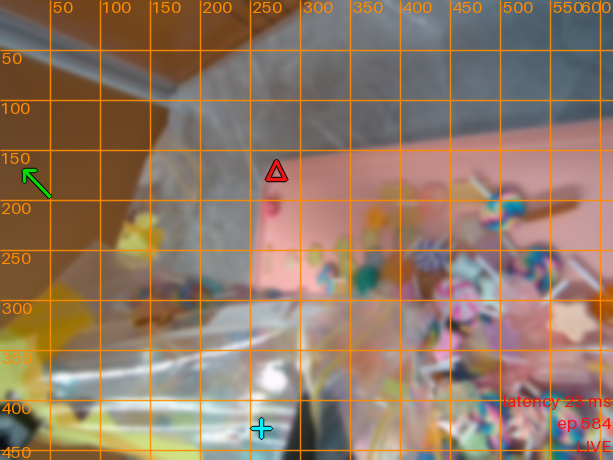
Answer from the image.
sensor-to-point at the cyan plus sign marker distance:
11cm.
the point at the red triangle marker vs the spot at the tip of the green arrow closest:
The point at the red triangle marker.
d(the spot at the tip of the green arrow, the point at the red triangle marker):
52cm.
